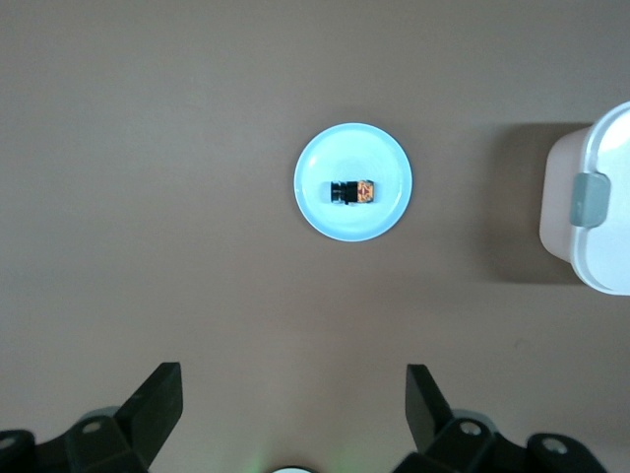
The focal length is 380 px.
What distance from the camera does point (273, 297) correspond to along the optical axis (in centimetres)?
66.0

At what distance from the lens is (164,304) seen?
0.67 metres

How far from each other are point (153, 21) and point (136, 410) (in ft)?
2.15

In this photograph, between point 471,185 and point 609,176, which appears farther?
point 471,185

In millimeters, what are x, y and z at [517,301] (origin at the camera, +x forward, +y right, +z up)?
(640, 336, -102)

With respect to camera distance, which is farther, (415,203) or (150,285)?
(150,285)

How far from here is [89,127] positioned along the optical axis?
0.63 meters

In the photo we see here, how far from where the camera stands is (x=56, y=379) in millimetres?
706

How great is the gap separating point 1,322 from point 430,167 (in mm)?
809

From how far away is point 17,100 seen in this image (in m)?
0.62

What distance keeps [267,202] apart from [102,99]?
12.44 inches

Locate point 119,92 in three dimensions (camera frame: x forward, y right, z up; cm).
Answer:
(61.4, -32.2, 24.1)

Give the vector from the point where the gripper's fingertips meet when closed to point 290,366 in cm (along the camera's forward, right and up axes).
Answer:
(51.5, -3.8, -16.1)

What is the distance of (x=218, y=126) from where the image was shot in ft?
2.02

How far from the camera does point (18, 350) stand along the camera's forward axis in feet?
2.29

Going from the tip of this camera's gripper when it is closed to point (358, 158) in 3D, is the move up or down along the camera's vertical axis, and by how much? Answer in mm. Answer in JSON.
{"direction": "up", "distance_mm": 194}

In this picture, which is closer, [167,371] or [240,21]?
[167,371]

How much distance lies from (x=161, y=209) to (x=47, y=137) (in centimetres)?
22.3

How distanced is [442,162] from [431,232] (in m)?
0.11

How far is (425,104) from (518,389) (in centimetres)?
51.4

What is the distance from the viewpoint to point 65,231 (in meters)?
0.66

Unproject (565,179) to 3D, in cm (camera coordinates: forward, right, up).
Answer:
(51.3, 33.6, 8.3)

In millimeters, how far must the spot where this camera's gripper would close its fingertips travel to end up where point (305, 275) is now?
487

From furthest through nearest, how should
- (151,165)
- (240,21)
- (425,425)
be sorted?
(151,165)
(240,21)
(425,425)

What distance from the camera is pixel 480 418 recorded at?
679 mm

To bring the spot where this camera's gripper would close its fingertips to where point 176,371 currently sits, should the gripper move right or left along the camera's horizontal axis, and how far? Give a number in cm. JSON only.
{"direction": "left", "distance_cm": 4.4}

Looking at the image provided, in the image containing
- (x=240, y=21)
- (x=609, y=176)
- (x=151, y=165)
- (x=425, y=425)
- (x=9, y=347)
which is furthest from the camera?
(x=9, y=347)
